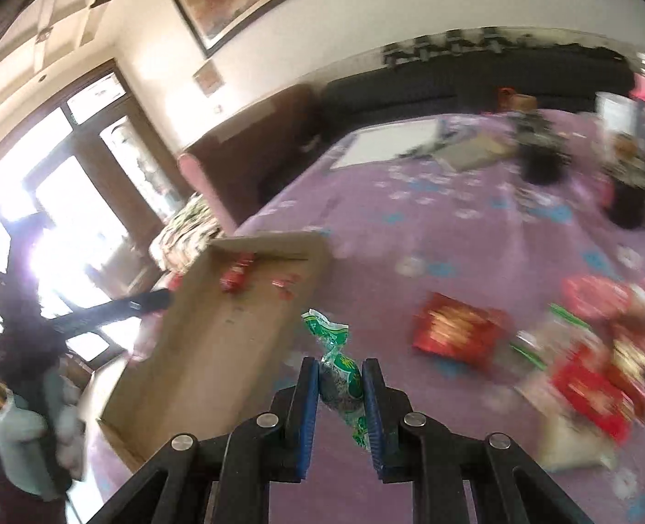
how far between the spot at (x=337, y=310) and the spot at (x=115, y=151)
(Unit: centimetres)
329.6
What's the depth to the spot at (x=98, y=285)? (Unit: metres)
2.263
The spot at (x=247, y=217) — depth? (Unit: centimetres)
143.5
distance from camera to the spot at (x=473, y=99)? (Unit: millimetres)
1008
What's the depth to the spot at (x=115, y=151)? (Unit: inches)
90.1
